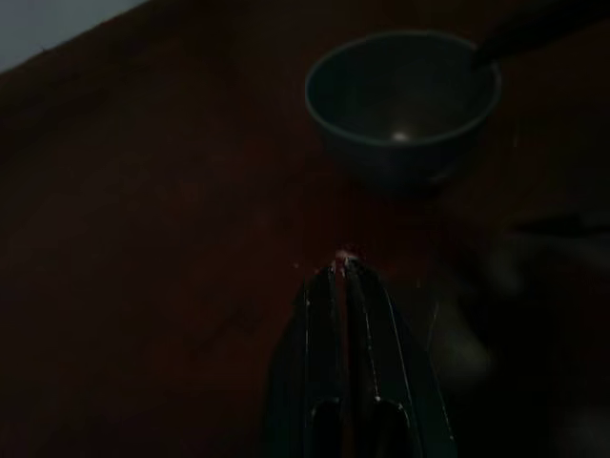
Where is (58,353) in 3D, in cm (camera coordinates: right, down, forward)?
(-14.8, 7.6, 23.1)

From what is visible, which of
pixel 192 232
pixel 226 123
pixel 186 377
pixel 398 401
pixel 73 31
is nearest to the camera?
pixel 398 401

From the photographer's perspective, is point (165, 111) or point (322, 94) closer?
point (322, 94)

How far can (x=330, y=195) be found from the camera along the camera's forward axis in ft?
0.848

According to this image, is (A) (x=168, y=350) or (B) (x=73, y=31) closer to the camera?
(A) (x=168, y=350)

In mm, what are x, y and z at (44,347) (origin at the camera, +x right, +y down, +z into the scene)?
(-160, 73, 236)

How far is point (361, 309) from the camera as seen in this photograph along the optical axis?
0.266ft

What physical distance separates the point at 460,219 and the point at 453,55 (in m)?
0.097

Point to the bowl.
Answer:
[401,105]

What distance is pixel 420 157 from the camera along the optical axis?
0.619ft

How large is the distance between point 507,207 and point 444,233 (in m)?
0.041

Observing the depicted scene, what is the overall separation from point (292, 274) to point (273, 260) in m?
0.017

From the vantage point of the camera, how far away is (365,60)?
0.812ft

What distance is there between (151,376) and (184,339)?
2.5 cm

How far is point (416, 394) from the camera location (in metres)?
0.066

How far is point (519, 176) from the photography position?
235 mm

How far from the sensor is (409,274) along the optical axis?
0.693 feet

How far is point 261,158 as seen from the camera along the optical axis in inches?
11.82
